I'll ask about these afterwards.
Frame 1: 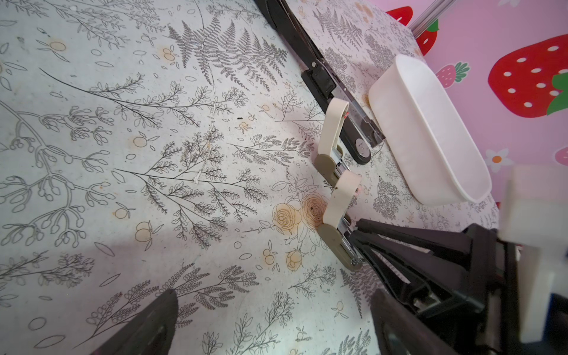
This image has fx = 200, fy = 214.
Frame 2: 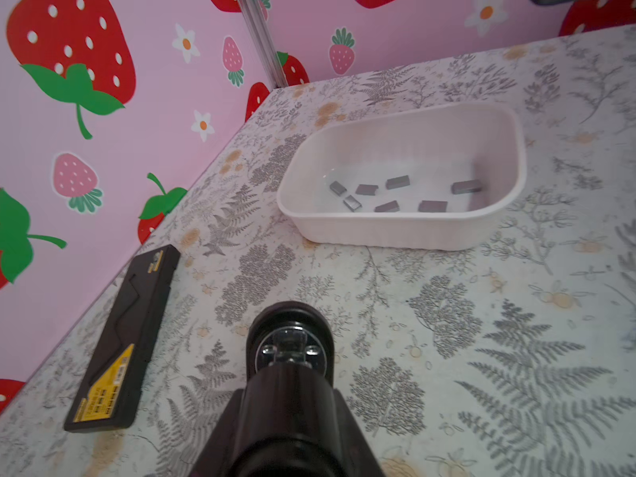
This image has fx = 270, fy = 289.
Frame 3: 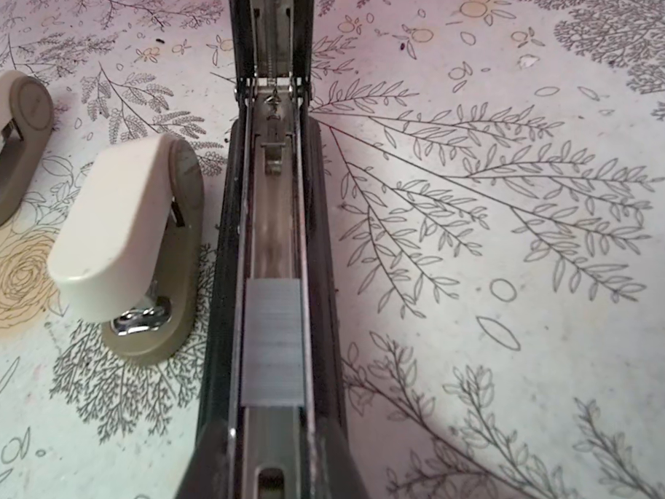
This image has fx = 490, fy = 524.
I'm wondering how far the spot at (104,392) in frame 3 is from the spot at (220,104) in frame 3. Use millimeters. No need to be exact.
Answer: Around 112 mm.
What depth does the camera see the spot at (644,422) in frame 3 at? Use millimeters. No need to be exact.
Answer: Around 121 mm.
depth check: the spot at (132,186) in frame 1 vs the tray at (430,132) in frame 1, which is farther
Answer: The tray at (430,132) in frame 1.
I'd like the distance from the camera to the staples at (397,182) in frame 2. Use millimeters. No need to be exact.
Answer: Around 367 mm.
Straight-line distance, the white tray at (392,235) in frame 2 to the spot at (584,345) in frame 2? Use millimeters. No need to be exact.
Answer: Around 159 mm.
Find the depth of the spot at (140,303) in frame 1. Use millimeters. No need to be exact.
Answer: Around 129 mm.
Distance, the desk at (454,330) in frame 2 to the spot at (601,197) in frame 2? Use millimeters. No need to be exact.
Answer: Around 187 mm.
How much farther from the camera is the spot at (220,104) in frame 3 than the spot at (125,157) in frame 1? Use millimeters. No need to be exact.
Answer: 45 mm.
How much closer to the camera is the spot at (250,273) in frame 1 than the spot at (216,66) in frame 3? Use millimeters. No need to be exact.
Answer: 42 mm.
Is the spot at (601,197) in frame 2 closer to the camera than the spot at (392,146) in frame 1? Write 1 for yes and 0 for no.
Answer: 1
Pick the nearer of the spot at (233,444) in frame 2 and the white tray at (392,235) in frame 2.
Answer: The spot at (233,444) in frame 2.
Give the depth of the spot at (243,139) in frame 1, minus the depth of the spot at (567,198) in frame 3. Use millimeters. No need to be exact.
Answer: 58 mm.
